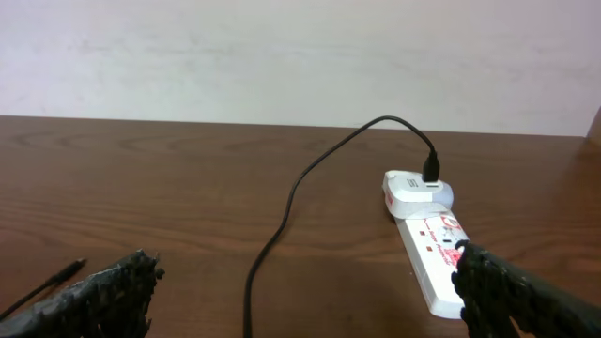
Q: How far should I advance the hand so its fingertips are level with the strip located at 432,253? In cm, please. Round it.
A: About 16 centimetres along the axis.
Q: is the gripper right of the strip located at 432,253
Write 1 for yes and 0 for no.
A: 0
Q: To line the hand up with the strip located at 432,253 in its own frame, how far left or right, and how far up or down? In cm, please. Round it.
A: It's 13 centimetres to the right and 13 centimetres down in the gripper's frame.
